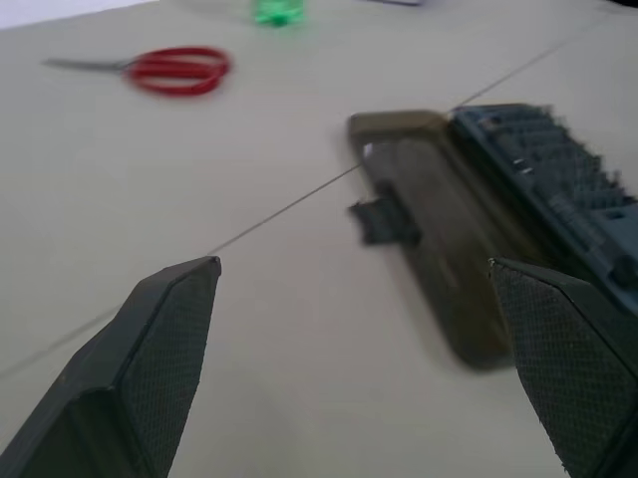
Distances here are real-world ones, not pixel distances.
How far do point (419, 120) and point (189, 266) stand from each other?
0.290m

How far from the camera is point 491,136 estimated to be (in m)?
0.296

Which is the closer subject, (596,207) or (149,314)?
(149,314)

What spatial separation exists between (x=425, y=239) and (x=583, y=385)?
0.573ft

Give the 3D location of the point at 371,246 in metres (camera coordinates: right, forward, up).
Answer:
(0.031, 0.231, -0.002)

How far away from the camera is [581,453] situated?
6.7cm

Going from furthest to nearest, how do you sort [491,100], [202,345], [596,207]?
[491,100], [596,207], [202,345]

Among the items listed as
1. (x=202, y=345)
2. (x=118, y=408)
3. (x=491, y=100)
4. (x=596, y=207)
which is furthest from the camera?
(x=491, y=100)

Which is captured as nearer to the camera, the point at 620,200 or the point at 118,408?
the point at 118,408

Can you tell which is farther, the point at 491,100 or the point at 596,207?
the point at 491,100

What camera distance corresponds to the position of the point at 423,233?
24.2cm

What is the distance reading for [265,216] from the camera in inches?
9.51

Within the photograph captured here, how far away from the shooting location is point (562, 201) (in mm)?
244

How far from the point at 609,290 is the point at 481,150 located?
0.132 metres

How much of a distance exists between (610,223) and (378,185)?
142mm

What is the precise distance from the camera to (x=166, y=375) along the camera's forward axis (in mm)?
69

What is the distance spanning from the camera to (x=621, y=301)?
0.656 ft

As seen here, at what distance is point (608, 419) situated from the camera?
6.1 centimetres

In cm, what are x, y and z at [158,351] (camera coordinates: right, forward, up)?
(-2.7, 6.6, -1.8)

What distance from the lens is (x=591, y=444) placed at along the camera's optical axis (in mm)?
65

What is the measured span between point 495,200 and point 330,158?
0.119 meters

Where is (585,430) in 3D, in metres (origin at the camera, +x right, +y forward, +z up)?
(0.046, 0.066, -0.032)
